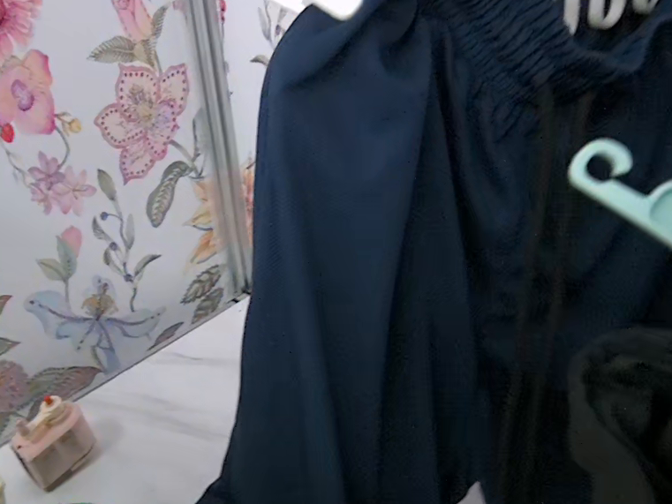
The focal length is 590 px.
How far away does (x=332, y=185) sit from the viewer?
0.294 meters

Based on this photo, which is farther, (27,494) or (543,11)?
(27,494)

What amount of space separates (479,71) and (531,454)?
10.54 inches

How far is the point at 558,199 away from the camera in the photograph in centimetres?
39.6

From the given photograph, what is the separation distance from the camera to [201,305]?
3.292ft

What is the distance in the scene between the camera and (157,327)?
0.946 metres

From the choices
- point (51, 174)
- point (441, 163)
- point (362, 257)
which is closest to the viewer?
point (362, 257)

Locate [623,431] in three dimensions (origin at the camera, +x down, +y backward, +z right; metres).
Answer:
(0.049, -0.189, 0.079)

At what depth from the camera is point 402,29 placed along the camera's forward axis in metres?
0.305

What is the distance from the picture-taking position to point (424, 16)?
1.050 feet

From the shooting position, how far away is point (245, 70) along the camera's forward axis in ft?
2.880

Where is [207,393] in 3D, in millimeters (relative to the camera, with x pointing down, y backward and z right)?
(176, -765, -175)

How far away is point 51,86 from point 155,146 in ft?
0.577

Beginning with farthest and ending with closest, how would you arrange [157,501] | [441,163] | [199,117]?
[199,117] → [157,501] → [441,163]

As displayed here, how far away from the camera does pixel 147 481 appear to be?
2.078 feet

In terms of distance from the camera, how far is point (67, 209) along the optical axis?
78.7 cm

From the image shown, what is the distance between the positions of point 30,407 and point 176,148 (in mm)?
431

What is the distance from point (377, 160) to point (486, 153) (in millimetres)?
89

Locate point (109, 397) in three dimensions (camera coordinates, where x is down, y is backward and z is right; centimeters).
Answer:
(18.8, -76.8, -31.8)

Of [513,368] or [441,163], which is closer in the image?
[441,163]

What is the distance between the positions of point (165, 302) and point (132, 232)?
133 millimetres

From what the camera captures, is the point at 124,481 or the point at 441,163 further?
the point at 124,481

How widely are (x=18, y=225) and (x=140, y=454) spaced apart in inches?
13.19
